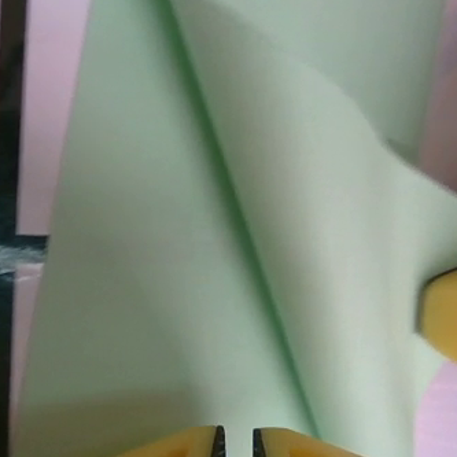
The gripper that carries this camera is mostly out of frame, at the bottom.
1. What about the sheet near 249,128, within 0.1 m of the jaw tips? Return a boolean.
true
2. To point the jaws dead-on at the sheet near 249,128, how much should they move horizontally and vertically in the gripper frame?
right by 0.001 m, then up by 0.050 m
